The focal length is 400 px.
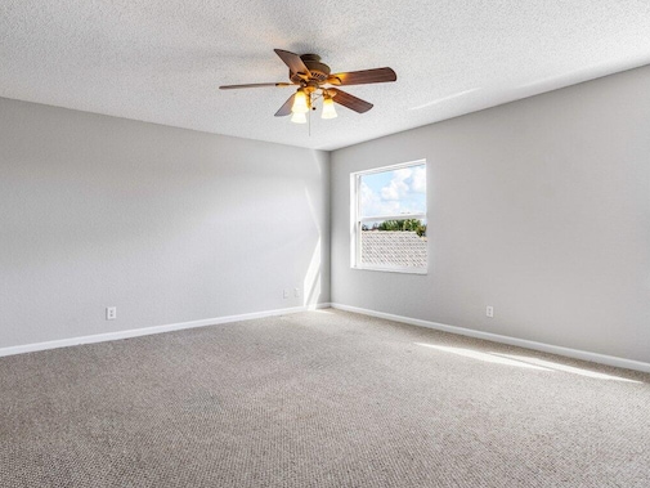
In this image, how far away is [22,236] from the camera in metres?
3.67

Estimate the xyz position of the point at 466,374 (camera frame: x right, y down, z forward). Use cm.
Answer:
(110, 101, 320)

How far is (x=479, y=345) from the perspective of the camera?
4047 mm

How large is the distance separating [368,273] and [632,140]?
3.15 m

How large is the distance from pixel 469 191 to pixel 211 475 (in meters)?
3.73

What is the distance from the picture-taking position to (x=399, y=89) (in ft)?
11.9

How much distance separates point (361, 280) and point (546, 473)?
3.90m

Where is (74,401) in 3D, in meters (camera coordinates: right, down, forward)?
(-1.64, 1.03, 2.56)

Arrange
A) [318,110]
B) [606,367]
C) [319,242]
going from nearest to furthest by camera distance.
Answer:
[606,367]
[318,110]
[319,242]

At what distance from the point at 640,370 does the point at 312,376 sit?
102 inches

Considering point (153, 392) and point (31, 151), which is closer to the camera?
point (153, 392)

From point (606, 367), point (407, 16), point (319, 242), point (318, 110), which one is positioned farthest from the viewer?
point (319, 242)

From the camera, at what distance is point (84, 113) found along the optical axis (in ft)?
13.2

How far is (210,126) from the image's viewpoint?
465 cm

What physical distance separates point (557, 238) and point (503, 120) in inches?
50.5

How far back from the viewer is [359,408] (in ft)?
8.26

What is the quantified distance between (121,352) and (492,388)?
3174 mm

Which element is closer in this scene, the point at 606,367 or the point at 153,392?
the point at 153,392

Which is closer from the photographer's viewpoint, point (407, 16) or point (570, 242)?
point (407, 16)

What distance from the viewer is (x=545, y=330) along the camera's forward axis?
386cm

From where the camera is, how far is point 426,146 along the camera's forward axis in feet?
15.9

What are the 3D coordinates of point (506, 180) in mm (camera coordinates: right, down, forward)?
(1796, -626, 4126)

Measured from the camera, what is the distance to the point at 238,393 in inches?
108
